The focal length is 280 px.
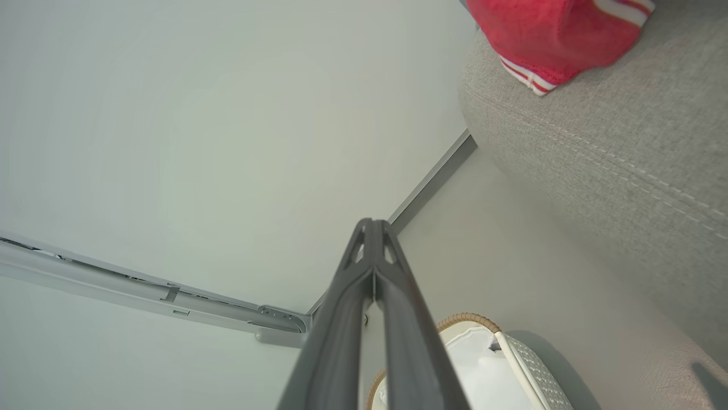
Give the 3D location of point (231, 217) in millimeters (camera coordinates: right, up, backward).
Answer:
(-332, -34, -702)

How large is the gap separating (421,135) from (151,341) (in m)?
0.777

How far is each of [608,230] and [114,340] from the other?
32.85 inches

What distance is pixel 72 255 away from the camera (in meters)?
0.653

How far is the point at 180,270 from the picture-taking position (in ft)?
2.488

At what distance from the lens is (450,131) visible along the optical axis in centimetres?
67.9

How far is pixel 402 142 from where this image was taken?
675 mm

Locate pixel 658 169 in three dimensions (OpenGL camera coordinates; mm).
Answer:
(160, 19, -144)

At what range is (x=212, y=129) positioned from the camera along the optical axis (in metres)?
0.574

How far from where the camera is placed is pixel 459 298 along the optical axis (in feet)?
1.939

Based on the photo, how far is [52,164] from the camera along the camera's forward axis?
53.1 centimetres

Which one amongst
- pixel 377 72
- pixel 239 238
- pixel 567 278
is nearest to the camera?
pixel 567 278

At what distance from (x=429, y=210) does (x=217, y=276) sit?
2.071 ft

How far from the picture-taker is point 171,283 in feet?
2.538

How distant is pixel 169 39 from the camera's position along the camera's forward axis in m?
0.470

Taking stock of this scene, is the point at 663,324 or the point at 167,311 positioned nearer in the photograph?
the point at 663,324

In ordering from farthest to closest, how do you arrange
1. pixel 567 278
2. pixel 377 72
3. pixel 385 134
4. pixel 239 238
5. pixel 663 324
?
pixel 239 238 → pixel 385 134 → pixel 377 72 → pixel 567 278 → pixel 663 324

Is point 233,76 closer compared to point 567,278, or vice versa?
point 567,278

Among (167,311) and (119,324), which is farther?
(167,311)

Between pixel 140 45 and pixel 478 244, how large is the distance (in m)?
0.745

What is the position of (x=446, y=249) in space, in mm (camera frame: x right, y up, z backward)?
(203, -108, -677)

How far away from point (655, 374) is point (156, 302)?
3.088 ft

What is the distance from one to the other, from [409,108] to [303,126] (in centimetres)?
23.9
